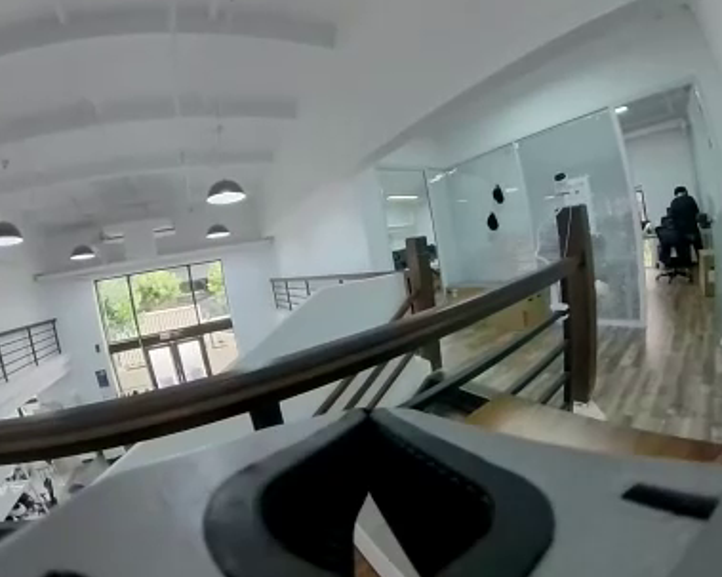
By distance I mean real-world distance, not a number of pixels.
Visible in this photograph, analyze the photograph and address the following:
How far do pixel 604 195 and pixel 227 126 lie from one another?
18.084 feet

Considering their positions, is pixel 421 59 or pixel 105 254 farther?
pixel 105 254

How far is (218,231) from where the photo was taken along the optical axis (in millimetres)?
6051

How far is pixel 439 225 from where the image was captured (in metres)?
4.549

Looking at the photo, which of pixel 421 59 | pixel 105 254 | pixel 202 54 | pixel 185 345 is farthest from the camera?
pixel 185 345

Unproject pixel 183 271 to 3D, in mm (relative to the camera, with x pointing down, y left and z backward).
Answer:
(-387, 4457, -6578)

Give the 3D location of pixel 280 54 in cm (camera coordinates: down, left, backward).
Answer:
(-290.1, 100.3, -286.5)

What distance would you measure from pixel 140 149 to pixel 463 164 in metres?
5.553

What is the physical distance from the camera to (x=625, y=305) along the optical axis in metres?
2.701

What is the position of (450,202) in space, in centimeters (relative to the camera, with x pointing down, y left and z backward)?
(-144.2, -151.7, -461.3)

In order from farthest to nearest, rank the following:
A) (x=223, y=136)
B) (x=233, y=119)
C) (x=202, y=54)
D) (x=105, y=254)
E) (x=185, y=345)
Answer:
(x=185, y=345) > (x=105, y=254) > (x=223, y=136) > (x=233, y=119) > (x=202, y=54)

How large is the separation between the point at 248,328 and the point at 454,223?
5461 millimetres

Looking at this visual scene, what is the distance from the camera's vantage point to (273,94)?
371.0 cm

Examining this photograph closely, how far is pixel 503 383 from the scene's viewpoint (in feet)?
8.247

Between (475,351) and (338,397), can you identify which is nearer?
(338,397)

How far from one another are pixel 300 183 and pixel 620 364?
190.98 inches

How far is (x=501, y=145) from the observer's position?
3.558m

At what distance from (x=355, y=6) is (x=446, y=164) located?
9.176 feet

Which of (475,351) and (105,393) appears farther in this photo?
(105,393)

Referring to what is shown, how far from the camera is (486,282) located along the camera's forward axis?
173.89 inches

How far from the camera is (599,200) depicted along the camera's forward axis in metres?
2.695

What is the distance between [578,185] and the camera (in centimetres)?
285.1

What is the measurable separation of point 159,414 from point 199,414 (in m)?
0.071
